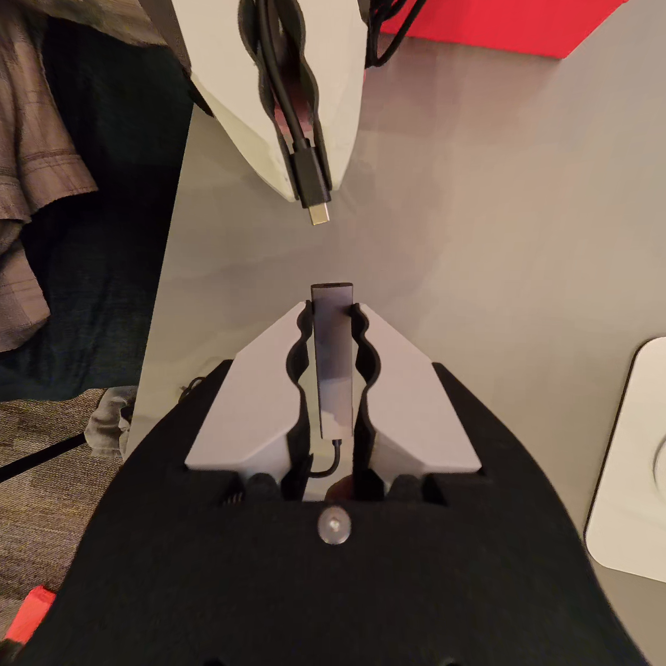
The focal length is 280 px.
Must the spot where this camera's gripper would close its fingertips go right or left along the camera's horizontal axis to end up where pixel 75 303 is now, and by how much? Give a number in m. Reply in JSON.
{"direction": "left", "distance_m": 0.261}

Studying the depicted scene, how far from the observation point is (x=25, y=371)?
0.29 metres

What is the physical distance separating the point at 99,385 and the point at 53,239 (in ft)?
0.56

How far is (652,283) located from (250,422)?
15.18 inches

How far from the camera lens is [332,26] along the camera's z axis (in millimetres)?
102

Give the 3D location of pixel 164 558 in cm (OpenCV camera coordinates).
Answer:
(-2.7, 3.6, 4.5)

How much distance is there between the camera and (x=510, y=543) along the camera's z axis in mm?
50

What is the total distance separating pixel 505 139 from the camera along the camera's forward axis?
0.853 feet

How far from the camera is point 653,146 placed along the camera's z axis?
26.3cm

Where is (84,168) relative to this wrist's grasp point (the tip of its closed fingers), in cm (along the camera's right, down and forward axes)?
(-24.3, -14.6, 12.1)

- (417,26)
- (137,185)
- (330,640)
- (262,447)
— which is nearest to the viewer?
(330,640)

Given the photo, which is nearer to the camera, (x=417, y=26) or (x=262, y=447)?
(x=262, y=447)

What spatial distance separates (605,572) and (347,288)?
38.3 centimetres

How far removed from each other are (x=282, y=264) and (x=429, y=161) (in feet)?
0.55

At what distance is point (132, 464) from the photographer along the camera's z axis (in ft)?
0.21

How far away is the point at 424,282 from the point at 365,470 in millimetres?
183

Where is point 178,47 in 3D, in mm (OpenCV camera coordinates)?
(-57, -105, 102)

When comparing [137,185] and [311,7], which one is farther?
[137,185]

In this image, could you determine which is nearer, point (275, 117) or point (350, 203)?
point (275, 117)

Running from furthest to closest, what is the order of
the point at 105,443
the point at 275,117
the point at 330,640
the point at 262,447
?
the point at 105,443 > the point at 275,117 > the point at 262,447 > the point at 330,640

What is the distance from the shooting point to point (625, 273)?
26.5cm

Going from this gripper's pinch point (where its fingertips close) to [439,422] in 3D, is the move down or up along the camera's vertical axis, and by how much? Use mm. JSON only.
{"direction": "down", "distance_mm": 39}

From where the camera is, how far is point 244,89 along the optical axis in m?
0.10

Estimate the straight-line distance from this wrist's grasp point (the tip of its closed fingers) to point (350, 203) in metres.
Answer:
0.15

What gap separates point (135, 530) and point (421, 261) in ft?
0.86

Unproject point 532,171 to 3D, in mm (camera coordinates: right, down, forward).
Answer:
(187, -151, 261)

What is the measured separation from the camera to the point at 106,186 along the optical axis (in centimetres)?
29.3
